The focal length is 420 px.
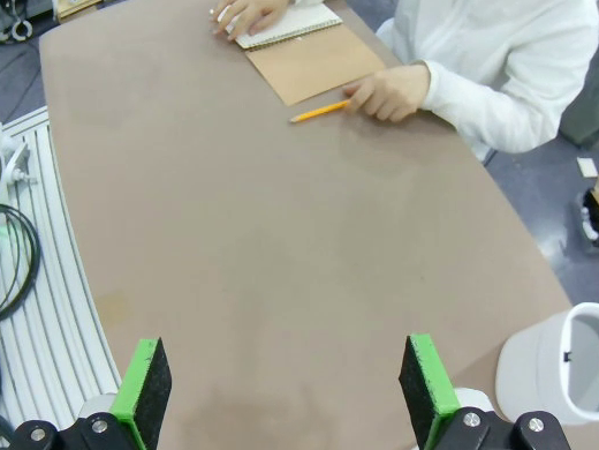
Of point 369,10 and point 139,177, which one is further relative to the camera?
point 369,10

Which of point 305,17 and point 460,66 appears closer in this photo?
point 460,66

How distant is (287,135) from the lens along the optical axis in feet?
1.970

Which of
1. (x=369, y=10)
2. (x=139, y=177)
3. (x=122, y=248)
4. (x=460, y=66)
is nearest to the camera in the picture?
(x=122, y=248)

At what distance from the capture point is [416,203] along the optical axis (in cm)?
57.5

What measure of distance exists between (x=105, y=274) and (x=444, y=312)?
43.2 cm

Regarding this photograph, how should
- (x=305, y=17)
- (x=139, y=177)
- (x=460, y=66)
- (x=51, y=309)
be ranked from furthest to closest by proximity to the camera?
(x=305, y=17) > (x=460, y=66) > (x=51, y=309) > (x=139, y=177)

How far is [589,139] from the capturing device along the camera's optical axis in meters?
1.931

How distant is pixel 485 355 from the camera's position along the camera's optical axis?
49.0 cm

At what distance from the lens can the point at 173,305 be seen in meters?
0.476

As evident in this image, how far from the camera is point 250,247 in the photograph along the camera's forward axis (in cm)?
51.9

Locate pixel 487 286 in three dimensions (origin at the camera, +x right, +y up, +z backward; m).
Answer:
(0.260, -0.084, -0.533)

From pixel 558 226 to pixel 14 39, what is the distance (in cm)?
299.5

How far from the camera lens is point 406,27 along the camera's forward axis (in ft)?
2.378

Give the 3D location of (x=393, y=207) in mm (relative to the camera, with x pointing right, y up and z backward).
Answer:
(129, 25, -568)

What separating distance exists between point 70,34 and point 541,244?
189.2cm

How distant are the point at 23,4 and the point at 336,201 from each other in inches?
88.71

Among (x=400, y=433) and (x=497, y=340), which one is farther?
(x=497, y=340)

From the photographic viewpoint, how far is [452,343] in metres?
0.494

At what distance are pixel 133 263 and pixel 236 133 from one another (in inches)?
9.35

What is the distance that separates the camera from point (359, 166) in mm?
591

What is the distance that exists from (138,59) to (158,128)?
0.167 meters

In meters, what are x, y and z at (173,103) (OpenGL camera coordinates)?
(-0.193, 0.187, -0.606)
